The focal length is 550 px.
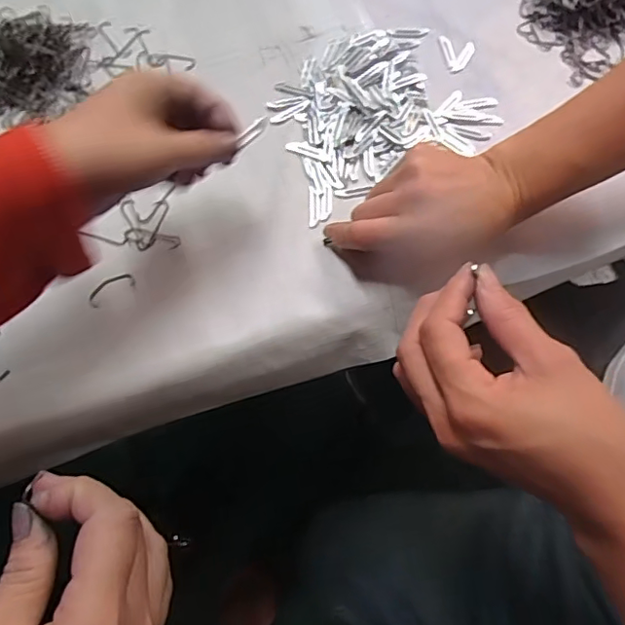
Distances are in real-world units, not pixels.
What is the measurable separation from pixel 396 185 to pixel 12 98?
31.1 centimetres

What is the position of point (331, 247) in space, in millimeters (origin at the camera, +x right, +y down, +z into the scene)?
(13, -46, 387)

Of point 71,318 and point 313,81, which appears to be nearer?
point 71,318

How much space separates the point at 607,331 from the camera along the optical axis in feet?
1.510

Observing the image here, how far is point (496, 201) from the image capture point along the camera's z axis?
13.26 inches

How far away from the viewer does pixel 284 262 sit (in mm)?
385

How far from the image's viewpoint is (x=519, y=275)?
0.390 meters

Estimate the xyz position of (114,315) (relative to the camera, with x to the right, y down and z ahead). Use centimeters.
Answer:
(-13.2, 0.2, 36.7)

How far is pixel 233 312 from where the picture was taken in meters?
0.367

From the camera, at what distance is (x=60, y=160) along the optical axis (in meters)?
0.261

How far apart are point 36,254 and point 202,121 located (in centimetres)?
12.1

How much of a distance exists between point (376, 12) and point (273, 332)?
0.307 metres

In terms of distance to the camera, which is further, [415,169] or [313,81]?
[313,81]

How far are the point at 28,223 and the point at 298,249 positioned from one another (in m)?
0.177

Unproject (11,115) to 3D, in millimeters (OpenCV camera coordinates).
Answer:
(-235, -154, 429)

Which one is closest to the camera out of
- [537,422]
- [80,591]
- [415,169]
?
[80,591]

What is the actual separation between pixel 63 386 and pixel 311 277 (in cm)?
17.4

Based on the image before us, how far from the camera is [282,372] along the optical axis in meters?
0.375

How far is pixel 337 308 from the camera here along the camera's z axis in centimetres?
36.9

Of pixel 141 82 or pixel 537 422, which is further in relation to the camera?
pixel 141 82

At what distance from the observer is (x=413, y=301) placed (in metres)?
0.376

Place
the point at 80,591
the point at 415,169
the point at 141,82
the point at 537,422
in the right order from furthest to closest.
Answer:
the point at 415,169 → the point at 141,82 → the point at 537,422 → the point at 80,591

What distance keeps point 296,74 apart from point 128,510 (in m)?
0.367
